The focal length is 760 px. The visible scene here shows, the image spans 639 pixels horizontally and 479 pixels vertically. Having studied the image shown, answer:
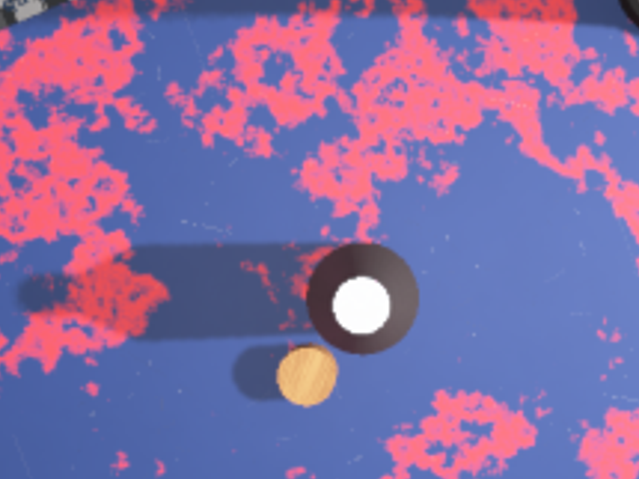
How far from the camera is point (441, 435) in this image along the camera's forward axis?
58.6 cm

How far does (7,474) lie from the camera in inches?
23.99

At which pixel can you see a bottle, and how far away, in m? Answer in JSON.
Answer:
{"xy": [364, 299], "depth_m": 0.412}

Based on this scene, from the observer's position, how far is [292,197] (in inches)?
23.45

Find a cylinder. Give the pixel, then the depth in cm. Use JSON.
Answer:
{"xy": [307, 373], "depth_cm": 56.4}

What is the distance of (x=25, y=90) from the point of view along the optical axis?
61.0cm

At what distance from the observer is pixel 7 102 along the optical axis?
2.005 ft

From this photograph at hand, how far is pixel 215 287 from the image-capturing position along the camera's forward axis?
599mm

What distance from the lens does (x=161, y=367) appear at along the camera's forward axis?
60.2 centimetres

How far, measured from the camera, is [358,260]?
0.449 meters
